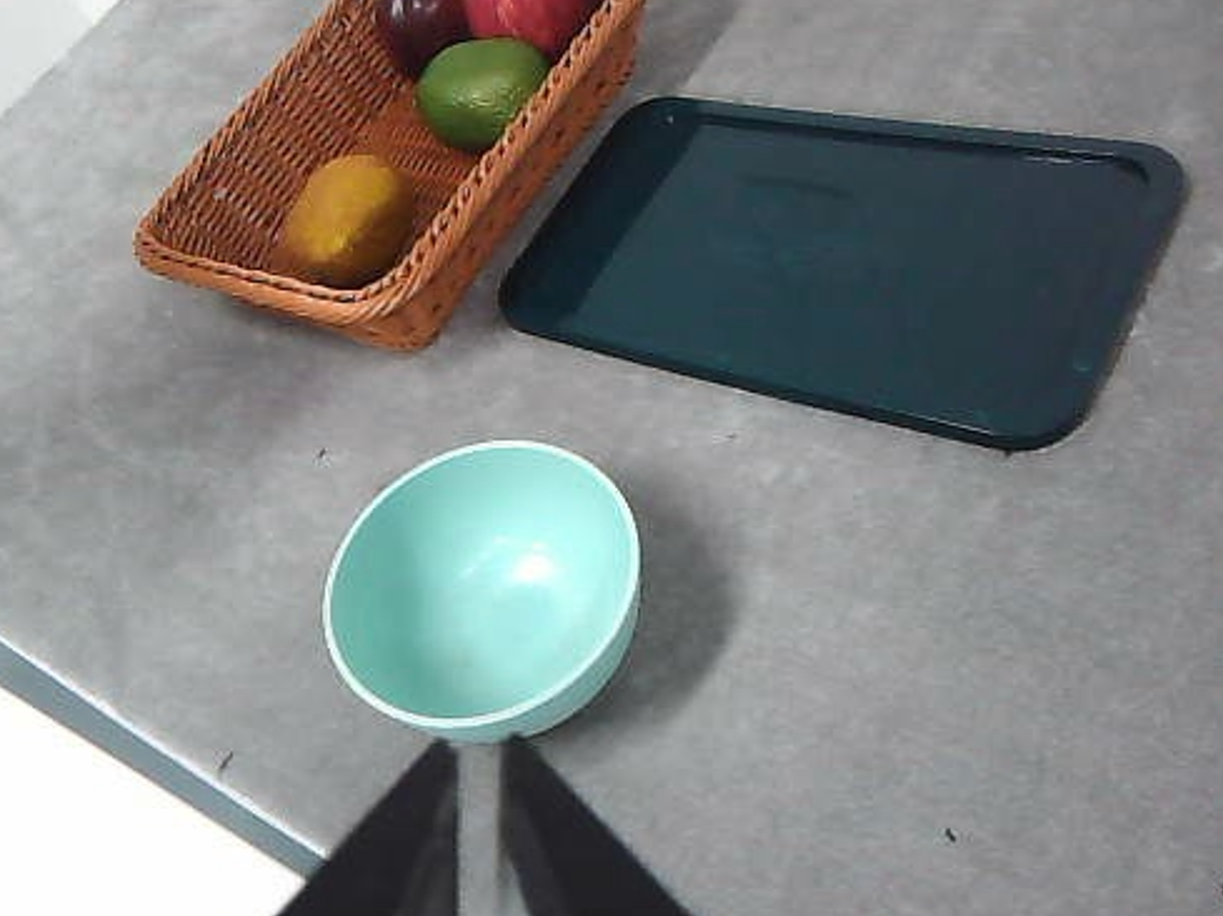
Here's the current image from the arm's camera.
Q: Please compute the straight-line distance between the golden oval fruit @ column 346, row 218 and the wicker basket @ column 256, row 181. I need it in centimetres. Return JSON.
A: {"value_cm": 10.0}
Q: Which is the closer of the two, the dark tray or the green fruit? Return JSON.
A: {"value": "dark tray"}
